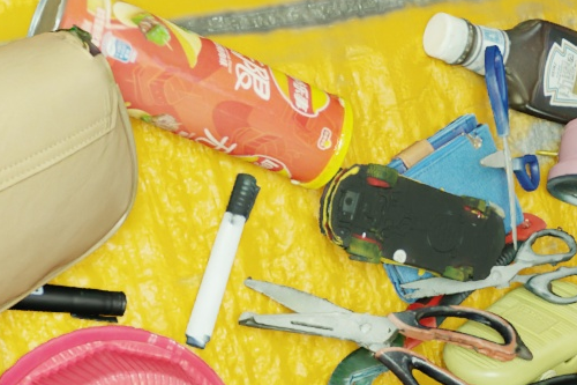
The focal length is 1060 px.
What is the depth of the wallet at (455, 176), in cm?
85.0
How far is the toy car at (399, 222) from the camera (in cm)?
79.5
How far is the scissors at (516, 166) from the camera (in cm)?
84.4
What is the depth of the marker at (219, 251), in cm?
75.0
